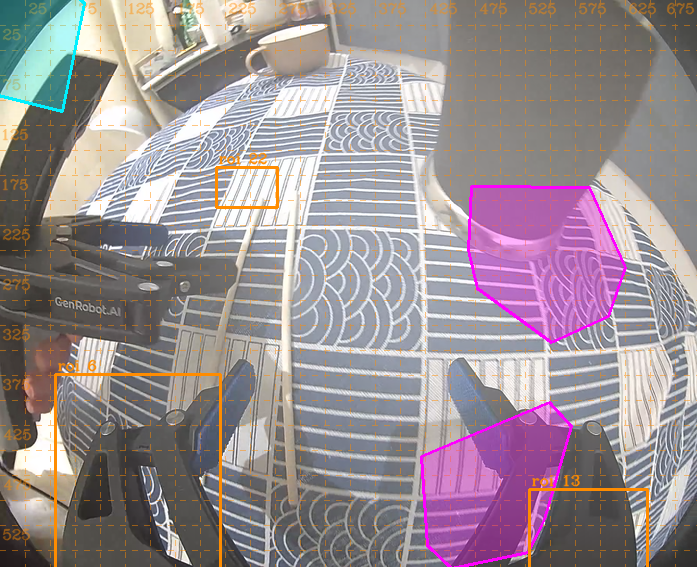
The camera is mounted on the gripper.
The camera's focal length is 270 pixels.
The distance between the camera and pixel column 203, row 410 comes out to 73 mm.
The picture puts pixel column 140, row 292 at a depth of 64 mm.
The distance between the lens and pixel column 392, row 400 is 122 mm.
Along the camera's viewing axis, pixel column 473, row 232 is 149 mm out.
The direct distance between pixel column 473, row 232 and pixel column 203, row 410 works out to 164 mm.
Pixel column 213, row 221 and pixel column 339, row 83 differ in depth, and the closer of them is pixel column 213, row 221.
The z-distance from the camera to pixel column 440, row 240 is 155 mm.
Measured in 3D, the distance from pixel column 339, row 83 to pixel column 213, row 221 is 232 mm.
